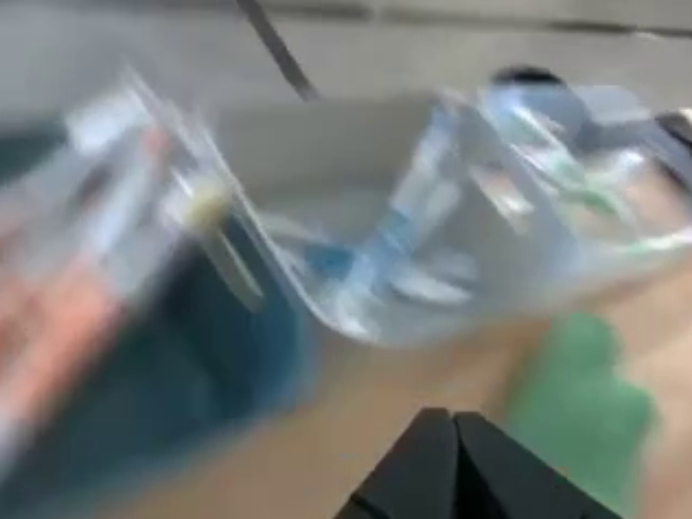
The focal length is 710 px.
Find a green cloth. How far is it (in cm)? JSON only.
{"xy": [581, 412], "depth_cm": 41.1}
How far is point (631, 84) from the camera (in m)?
3.106
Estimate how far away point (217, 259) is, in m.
0.304
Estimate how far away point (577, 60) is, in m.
2.980
